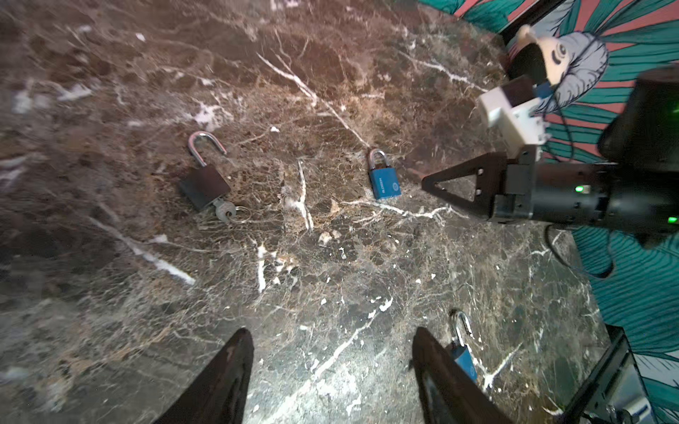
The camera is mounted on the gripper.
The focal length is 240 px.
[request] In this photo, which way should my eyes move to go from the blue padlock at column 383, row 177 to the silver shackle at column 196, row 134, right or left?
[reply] left
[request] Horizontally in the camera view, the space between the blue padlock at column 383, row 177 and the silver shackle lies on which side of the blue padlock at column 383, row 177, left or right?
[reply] left
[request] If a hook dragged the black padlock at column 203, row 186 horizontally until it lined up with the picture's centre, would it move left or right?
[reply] right
